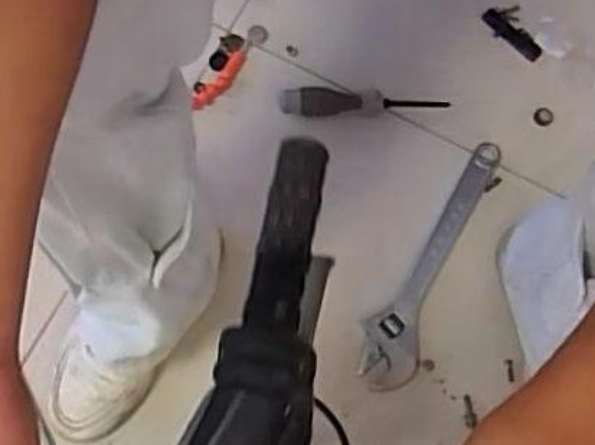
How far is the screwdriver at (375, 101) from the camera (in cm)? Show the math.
Opposite edges: (278, 102), (450, 102)
Actual span across the line of sight ~ 18.6 cm
Apparent span = 450 - 278 = 172 px
Focal length ~ 850 px
Depth = focal length * actual span / apparent span = 850 * 18.6 / 172 = 91.9 cm
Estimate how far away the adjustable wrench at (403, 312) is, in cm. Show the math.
Opposite edges: (484, 143), (375, 391)
Actual span across the line of sight ~ 28.3 cm
Apparent span = sqrt((484 - 375)**2 + (391 - 143)**2) = 271 px
Depth = focal length * actual span / apparent span = 850 * 28.3 / 271 = 88.8 cm
